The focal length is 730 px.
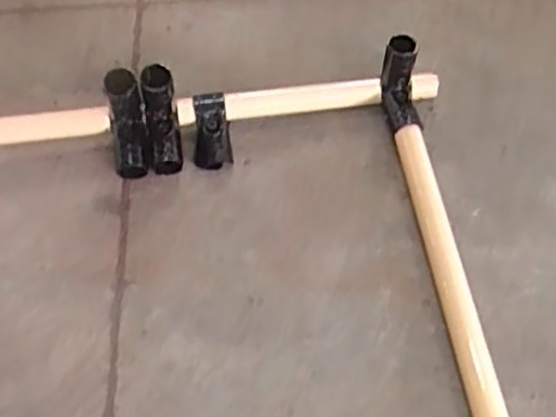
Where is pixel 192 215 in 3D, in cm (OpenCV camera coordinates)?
(-8.6, 0.7, 72.7)

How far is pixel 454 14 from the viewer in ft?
2.923

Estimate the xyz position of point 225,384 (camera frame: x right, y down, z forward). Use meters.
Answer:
(-0.045, 0.152, 0.624)

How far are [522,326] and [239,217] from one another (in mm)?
286

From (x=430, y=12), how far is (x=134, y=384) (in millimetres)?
572

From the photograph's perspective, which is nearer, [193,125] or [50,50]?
[193,125]

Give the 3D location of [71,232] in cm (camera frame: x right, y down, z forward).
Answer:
(-20.1, 2.3, 71.0)

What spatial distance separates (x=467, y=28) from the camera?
877 mm

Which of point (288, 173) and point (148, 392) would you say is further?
point (288, 173)

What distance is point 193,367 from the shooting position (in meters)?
0.632

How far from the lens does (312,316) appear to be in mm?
657

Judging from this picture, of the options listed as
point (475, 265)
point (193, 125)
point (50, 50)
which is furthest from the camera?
point (50, 50)

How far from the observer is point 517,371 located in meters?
0.629

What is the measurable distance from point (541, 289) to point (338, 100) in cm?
28.7

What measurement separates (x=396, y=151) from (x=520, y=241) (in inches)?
6.00

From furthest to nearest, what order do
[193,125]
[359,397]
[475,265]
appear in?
[193,125]
[475,265]
[359,397]

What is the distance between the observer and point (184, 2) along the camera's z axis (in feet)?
2.987

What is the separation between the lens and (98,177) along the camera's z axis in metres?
0.755

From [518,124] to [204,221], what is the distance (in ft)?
1.154

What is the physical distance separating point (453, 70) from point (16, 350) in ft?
1.787

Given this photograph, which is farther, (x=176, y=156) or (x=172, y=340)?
(x=176, y=156)

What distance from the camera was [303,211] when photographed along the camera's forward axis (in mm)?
726

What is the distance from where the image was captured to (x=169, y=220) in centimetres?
72.1
